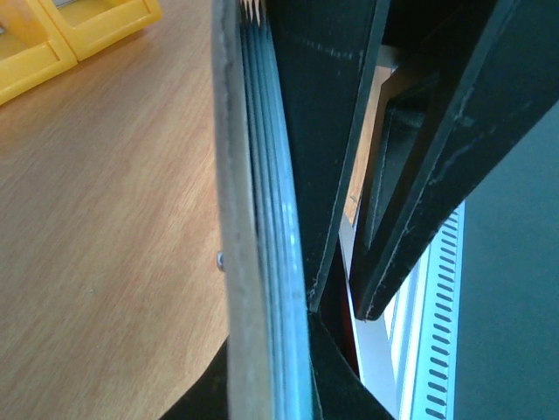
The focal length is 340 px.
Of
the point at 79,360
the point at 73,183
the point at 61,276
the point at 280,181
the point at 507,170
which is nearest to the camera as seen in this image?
the point at 280,181

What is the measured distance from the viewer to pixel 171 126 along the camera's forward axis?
0.372 m

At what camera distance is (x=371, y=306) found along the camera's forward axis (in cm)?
8.7

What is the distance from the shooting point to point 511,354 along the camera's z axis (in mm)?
346

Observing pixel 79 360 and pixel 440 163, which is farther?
pixel 79 360

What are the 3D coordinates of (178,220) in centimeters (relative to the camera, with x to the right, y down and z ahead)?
(-9.4, 1.3, 32.6)

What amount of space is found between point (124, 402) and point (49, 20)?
1.139ft

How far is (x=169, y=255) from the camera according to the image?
31.0 cm

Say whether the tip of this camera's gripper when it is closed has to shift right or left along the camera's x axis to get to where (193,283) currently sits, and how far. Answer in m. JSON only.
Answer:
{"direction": "left", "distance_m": 0.075}

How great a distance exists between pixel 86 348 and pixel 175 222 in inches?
4.90

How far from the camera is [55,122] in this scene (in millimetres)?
340

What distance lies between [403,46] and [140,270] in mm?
274

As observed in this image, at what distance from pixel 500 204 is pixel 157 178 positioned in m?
0.421

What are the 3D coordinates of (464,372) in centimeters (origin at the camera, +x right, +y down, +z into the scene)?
(18.1, 15.9, 32.6)

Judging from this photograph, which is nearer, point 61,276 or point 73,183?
point 61,276

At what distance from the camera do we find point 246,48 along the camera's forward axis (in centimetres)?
6.1

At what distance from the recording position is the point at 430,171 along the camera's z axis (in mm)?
68

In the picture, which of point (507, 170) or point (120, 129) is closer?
point (120, 129)

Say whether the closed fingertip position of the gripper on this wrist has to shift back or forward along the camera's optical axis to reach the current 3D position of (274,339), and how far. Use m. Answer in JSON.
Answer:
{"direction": "back", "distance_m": 0.040}

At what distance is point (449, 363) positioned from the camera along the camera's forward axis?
327 mm

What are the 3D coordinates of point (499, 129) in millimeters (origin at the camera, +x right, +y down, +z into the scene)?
(42, -15, 63)

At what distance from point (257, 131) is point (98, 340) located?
0.274 m

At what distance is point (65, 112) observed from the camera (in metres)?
0.348

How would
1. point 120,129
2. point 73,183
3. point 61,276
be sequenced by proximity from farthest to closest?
point 120,129 → point 73,183 → point 61,276

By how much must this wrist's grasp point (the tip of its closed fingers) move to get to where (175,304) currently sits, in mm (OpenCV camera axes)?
(-87, 50, 198)

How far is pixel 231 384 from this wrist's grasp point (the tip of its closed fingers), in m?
0.038

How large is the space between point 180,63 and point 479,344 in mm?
457
